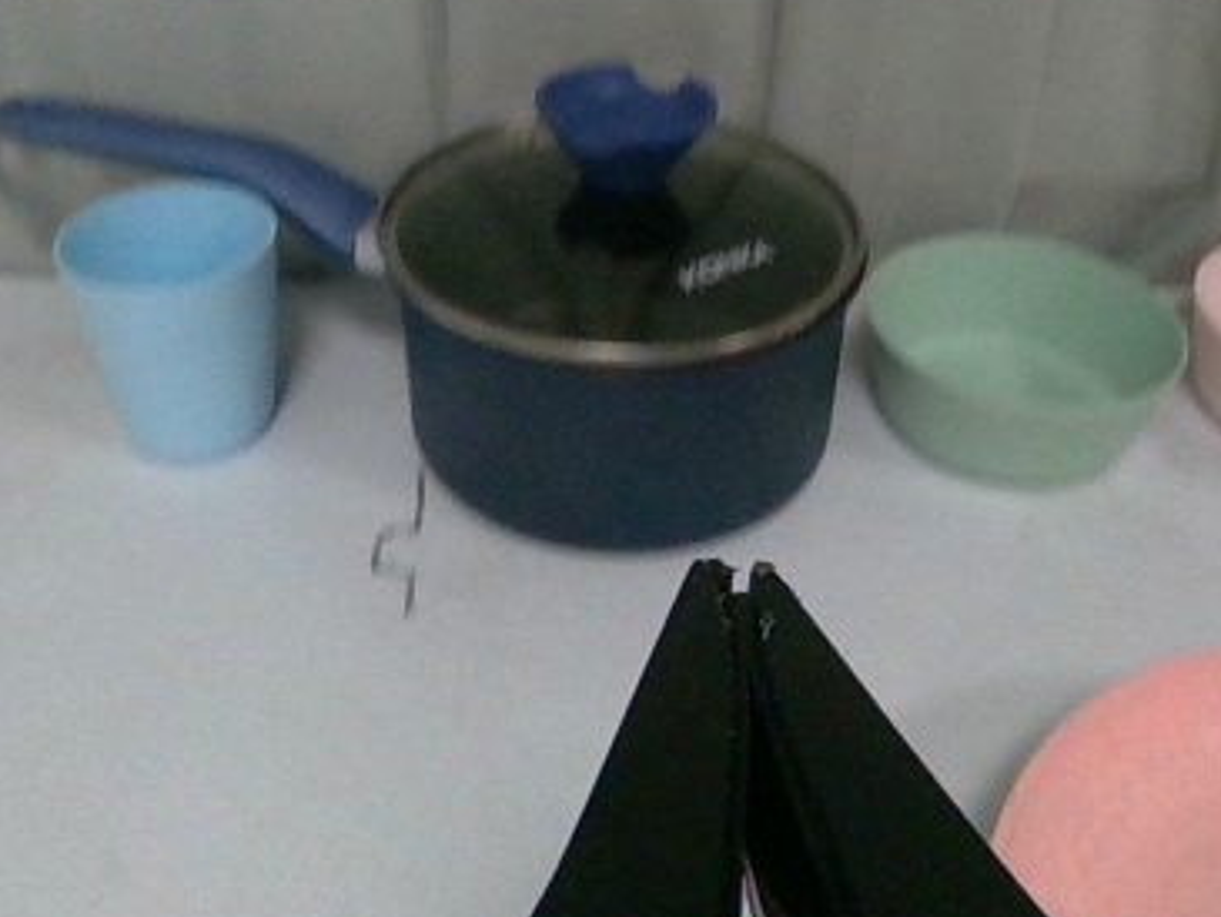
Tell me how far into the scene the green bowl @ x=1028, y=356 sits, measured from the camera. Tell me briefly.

The green bowl @ x=1028, y=356 is at a depth of 0.55 m.

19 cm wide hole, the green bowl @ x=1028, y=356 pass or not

Yes.

